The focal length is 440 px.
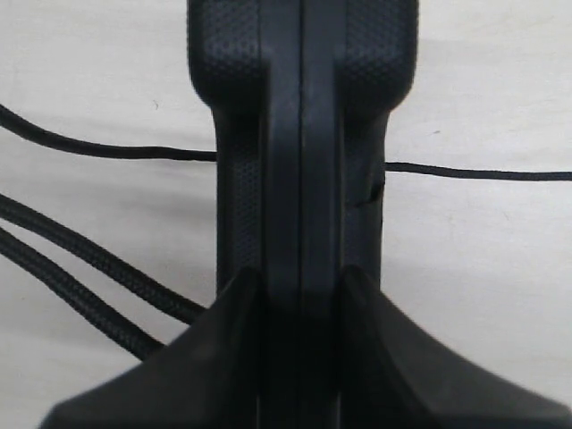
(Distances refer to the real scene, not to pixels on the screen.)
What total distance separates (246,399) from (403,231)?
0.239 metres

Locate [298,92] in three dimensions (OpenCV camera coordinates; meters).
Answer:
(0.003, -0.025, 0.107)

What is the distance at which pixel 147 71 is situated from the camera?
1.085ft

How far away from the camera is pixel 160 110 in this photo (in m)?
0.331

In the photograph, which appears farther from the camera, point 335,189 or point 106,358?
point 106,358

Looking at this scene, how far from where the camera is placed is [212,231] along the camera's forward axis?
1.085 ft

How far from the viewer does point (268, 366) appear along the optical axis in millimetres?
108

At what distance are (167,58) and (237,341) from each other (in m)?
0.289

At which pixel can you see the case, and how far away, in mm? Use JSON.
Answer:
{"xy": [299, 134], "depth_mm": 107}

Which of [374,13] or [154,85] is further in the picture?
[154,85]

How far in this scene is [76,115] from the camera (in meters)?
0.337

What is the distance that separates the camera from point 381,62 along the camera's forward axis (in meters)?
0.110

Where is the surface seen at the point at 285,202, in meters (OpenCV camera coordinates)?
(0.000, 0.001, 0.106)

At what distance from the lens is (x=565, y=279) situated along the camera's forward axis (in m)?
0.308

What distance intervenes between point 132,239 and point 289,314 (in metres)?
0.258

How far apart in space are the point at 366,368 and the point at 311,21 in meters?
0.080

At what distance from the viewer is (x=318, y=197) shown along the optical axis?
0.349 ft
